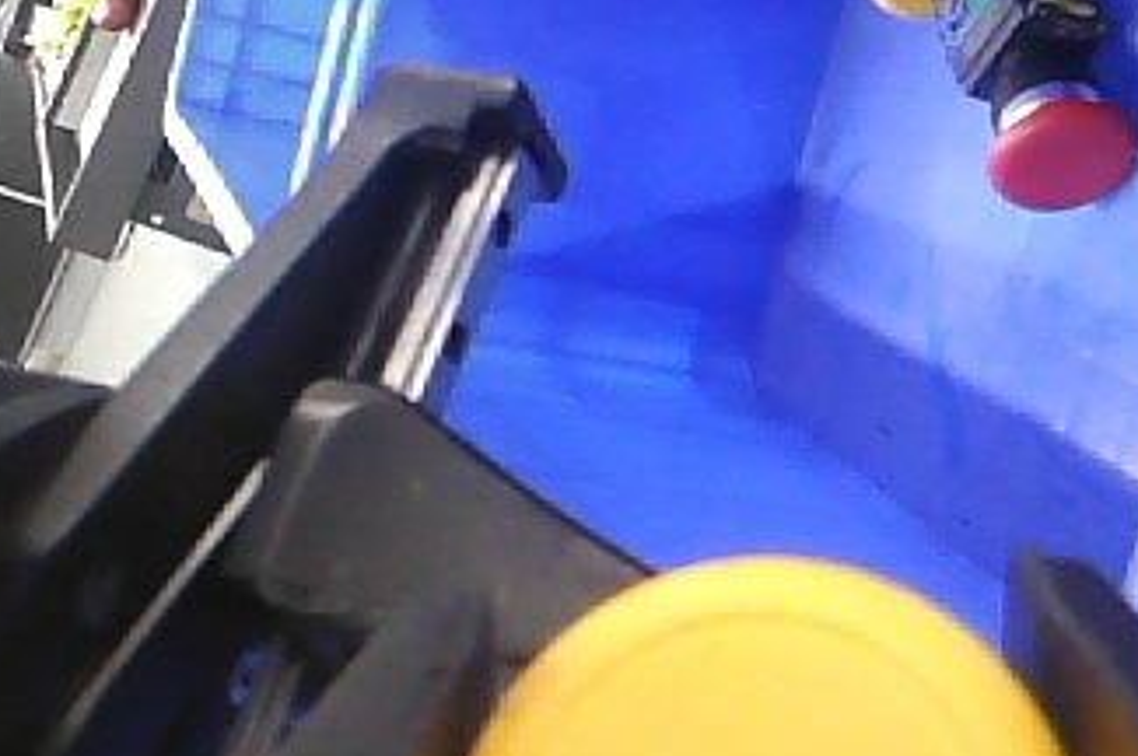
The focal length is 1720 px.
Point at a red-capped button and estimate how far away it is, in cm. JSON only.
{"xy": [1073, 145], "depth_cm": 43.3}
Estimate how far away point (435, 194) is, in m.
0.21
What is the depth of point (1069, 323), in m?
0.45
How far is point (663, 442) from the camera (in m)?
0.53
